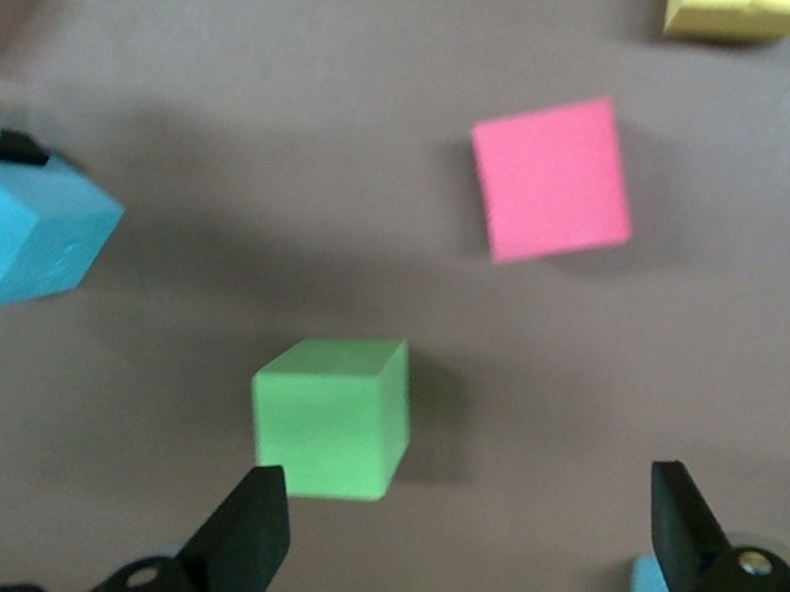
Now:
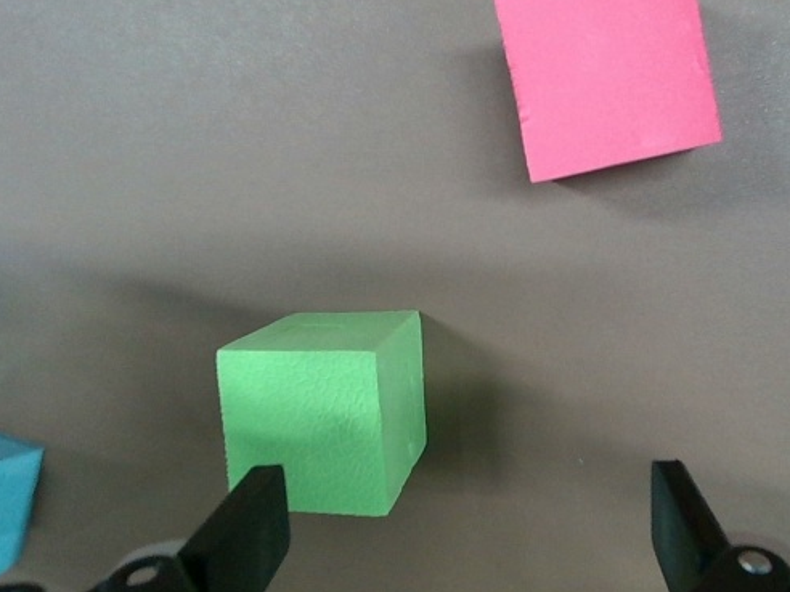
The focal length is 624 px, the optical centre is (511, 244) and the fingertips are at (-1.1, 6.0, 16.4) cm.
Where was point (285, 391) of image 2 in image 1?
[306, 406]
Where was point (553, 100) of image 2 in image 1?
[513, 204]
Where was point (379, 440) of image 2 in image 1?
[377, 442]
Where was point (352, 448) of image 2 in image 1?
[355, 448]
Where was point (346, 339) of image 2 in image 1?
[353, 365]
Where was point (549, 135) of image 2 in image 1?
[510, 229]
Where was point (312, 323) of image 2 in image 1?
[323, 349]
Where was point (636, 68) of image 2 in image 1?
[572, 186]
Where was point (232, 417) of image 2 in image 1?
[264, 425]
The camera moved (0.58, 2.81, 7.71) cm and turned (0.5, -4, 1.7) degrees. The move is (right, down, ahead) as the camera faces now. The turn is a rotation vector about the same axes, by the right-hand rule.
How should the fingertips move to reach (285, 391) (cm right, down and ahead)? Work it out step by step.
Same point in image 1: (306, 406)
Lens distortion: small
With the camera's turn undone = (306, 406) rotated by (-0.5, 4, -1.7) degrees = (358, 414)
Shift in x = 358 − 285 = 73 px
Pixels from centre = 358 − 511 = -153 px
Depth = (focal length × move right − pixels from centre × move ahead) / shift = (624 × 0.58 − (-153) × 7.71) / 73 = (361.92 − (-1179.63)) / 73 = 1541.55 / 73 = 21.1 cm
Right of the camera = (x − centre x) × depth / focal length = (285 − 511) × 21.1 / 624 = -7.6 cm
Down from the camera = (y − centre y) × depth / focal length = (391 − 244) × 21.1 / 624 = 5.0 cm
From the fingertips = (right, down, depth) − fingertips = (-7.6, 5.0, 21.1) − (-1.1, 6.0, 16.4) = (-6.5, -1.0, 4.7) cm
Is that point where the fingertips would close? no
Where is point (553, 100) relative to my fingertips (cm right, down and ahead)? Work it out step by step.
Same point in image 1: (513, 204)
Lens distortion: small
With the camera's turn undone = (513, 204) rotated by (-0.5, 4, -1.7) degrees = (556, 209)
Shift in y = 209 − 100 = 109 px
Pixels from centre = 209 − 244 = -35 px
Depth = (focal length × move down − pixels from centre × move ahead) / shift = (624 × 2.81 − (-35) × 7.71) / 109 = (1753.44 − (-269.85)) / 109 = 2023.29 / 109 = 18.6 cm
Right of the camera = (x − centre x) × depth / focal length = (553 − 511) × 18.6 / 624 = 1.3 cm
Down from the camera = (y − centre y) × depth / focal length = (100 − 244) × 18.6 / 624 = -4.3 cm
From the fingertips = (right, down, depth) − fingertips = (1.3, -4.3, 18.6) − (-1.1, 6.0, 16.4) = (2.4, -10.3, 2.2) cm
Is that point where the fingertips would close? no
